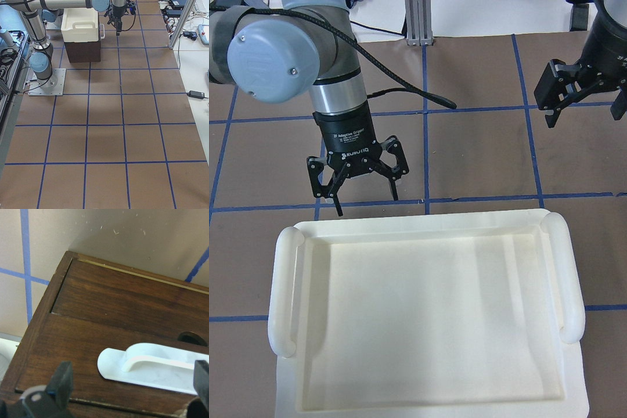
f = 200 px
Estimate how far from the lens the spot at [67, 232] is. I need it in centimetres.
Answer:
Around 26.9 cm
For this photo, is the spot at [207, 228] or the handle at [167, 368] closer to the camera?
Answer:
The handle at [167, 368]
Which object has the greater depth, the spot at [105, 395] or the spot at [17, 258]?
Answer:
The spot at [17, 258]
depth check: the spot at [156, 302] vs the spot at [172, 351], which is farther
Answer:
The spot at [156, 302]
